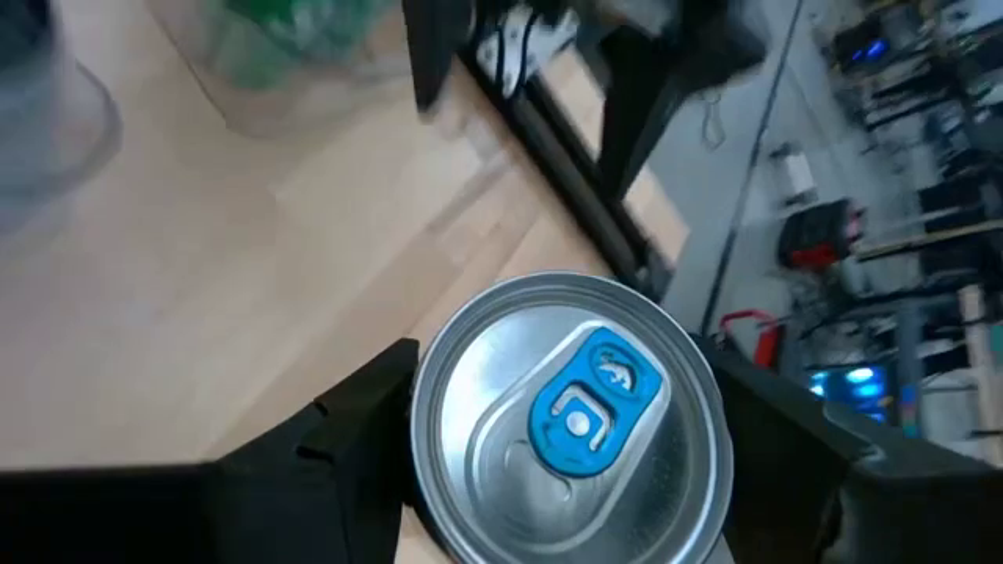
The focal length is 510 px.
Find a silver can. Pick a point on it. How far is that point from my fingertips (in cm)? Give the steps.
Where the fingertips would meet: at (543, 369), depth ≈ 10.9 cm
Silver can: at (572, 444), depth ≈ 8.7 cm
Ahead = object depth − fingertip depth = 8.7 − 10.9 = -2.2 cm
Right of the fingertips ≈ 0.3 cm
Down from the fingertips ≈ 0.9 cm
Total distance = √(ahead² + right² + down²) = √((-2.2)² + 0.3² + 0.9²) = 2.4 cm
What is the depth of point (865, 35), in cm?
435.7
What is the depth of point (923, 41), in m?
4.12
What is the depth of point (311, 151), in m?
0.38
